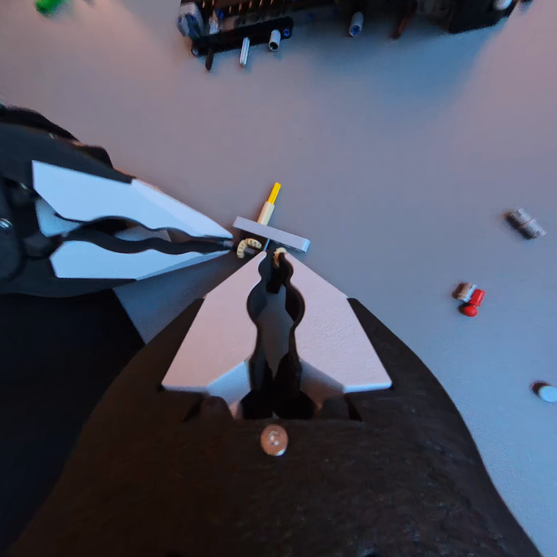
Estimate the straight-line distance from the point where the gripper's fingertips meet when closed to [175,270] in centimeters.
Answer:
9.4

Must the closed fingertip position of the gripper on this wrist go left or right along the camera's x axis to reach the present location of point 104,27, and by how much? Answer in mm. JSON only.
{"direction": "left", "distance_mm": 177}

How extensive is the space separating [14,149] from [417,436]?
18.8 cm

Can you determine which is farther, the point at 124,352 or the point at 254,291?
the point at 124,352

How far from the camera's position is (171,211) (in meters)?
0.14

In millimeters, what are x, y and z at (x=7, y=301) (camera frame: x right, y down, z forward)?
(-209, 18, 180)

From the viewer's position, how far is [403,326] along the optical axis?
0.444 ft

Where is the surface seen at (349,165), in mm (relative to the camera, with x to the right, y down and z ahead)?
(45, -72, 149)

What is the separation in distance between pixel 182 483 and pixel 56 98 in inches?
15.74

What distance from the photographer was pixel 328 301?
94 mm

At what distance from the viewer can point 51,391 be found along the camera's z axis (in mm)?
163

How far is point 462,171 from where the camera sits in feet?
0.42

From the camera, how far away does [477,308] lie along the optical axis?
123mm

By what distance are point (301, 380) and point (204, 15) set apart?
269 mm

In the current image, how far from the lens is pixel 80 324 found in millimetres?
200

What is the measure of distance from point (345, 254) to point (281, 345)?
2.93 inches

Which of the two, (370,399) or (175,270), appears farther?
(175,270)

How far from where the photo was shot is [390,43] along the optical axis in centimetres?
14.3

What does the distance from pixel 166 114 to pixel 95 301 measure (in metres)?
0.18

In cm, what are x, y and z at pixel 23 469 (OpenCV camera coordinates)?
(-15.0, 11.3, 13.8)

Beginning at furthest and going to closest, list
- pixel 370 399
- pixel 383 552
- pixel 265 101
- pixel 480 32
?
pixel 265 101 → pixel 480 32 → pixel 370 399 → pixel 383 552

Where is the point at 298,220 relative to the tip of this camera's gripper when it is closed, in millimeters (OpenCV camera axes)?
(15, -25, 7)

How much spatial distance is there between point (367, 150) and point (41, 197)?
0.19 m

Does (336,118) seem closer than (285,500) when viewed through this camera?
No

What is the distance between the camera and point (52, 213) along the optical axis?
13.5 centimetres

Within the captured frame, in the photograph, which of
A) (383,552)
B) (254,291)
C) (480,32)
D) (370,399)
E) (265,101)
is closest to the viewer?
(383,552)

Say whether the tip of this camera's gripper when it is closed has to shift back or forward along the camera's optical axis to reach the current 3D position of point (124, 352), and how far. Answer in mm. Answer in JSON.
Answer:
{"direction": "forward", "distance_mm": 52}
